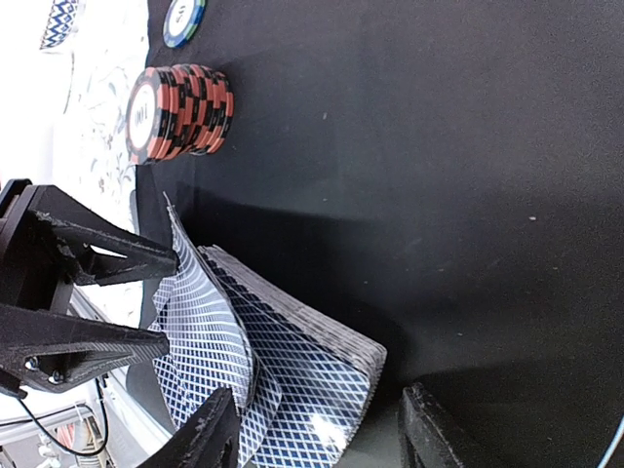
Q: From where this photo was taken, how far away is pixel [313, 14]? Measure in millimetres. A rough figure will do. Use a full sentence.
A: From the viewpoint of this photo, pixel [313, 14] is 98 mm away.
Q: How far away from the viewer does pixel [188, 383] sit? Measure in millimetres. A rough figure will do. Use a full sentence.
A: From where the picture was taken, pixel [188, 383] is about 112 mm away.
Q: I need to know if pixel [299, 237] is closer than 70 mm to the camera. Yes or no?
A: no
Q: Give the depth of pixel [220, 423] relative to the camera. Measure in millimetres. A rough figure will do. Use a full sentence.
A: From where the picture was taken, pixel [220, 423] is about 78 mm away.
